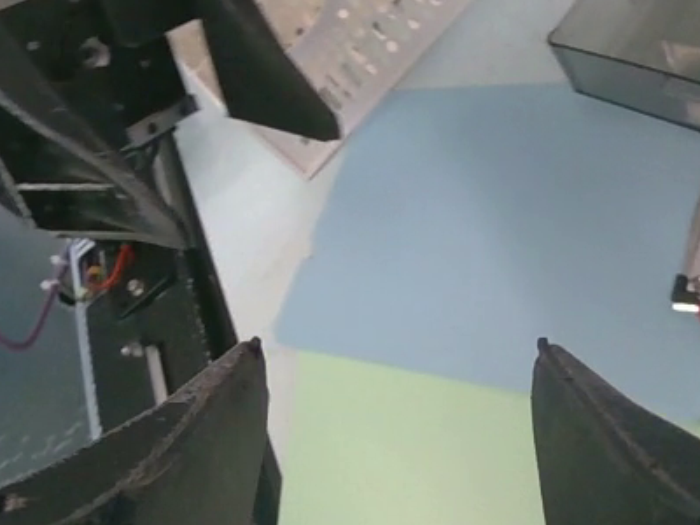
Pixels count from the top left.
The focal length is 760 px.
> How far does the surface at (x=405, y=102) lie from the point of view of this shot?
Approx. 584 millimeters
> How far does the surface at (x=527, y=399) lie from the point of view of this shot?
Approx. 413 millimeters
> How far does the surface at (x=604, y=23) lie from the point of view of this shot?
Approx. 484 millimeters
> How far does the surface at (x=240, y=133) lie from the point of view of this shot?
Approx. 691 millimeters
> How far does the surface at (x=399, y=443) lie from the point of view of this shot?
Approx. 450 millimeters
> How far does the surface at (x=221, y=314) lie from the point of view of this shot?
Approx. 608 millimeters
> I want to know how far the surface at (x=298, y=307) is from the camera.
Approx. 553 millimeters
